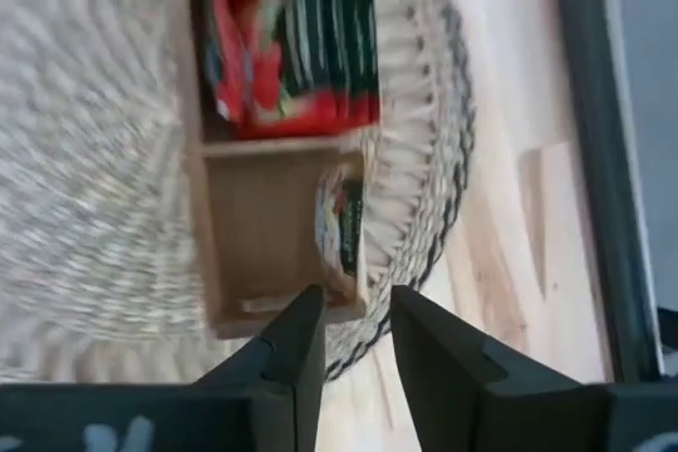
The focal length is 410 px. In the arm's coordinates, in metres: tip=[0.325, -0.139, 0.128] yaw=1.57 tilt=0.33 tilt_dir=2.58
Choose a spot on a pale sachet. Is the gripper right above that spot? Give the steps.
Pale sachet: at (340, 216)
Where the gripper would land: (302, 247)
Gap right in the image: about 0.013 m
Gap up in the image: about 0.018 m
Image right, in the arm's axes = (cos(yaw), sin(yaw)) = (cos(1.57), sin(1.57)) = (0.001, 1.000)
Image up, in the arm's axes = (-sin(yaw), cos(yaw)) = (-1.000, 0.001)
Move = gap right * image right + gap up * image up = 0.013 * (0.001, 1.000) + 0.018 * (-1.000, 0.001) = (-0.018, 0.013) m
New position = tip + move = (0.325, -0.139) + (-0.018, 0.013) = (0.307, -0.126) m
Distance to move = sqrt((-0.018)^2 + 0.013^2) = 0.022 m
Lined up (within 0.02 m)? 0.022 >= 0.02, so no
